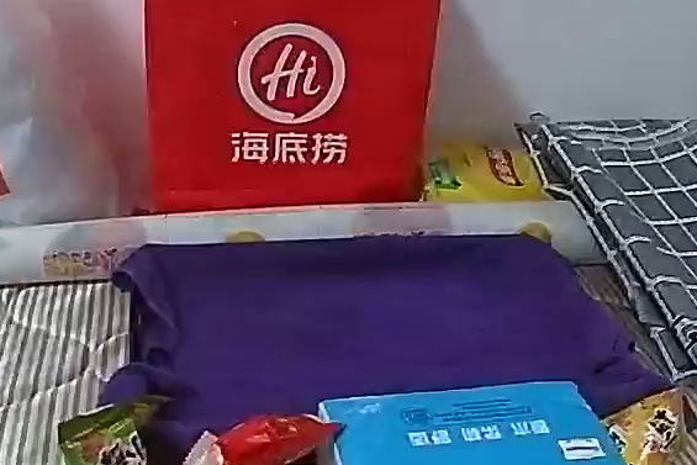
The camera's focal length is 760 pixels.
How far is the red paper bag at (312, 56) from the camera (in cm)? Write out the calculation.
True size ≈ 22.8 cm
Opposite edges: (146, 61), (434, 54)
Apparent size = √((434 - 146)² + (61 - 54)²) = 288 px
Distance from the camera = focal length · true size / apparent size = 760 · 22.8 / 288 = 60.2 cm
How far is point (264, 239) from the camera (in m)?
0.590
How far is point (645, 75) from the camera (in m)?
0.740
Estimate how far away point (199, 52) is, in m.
0.559
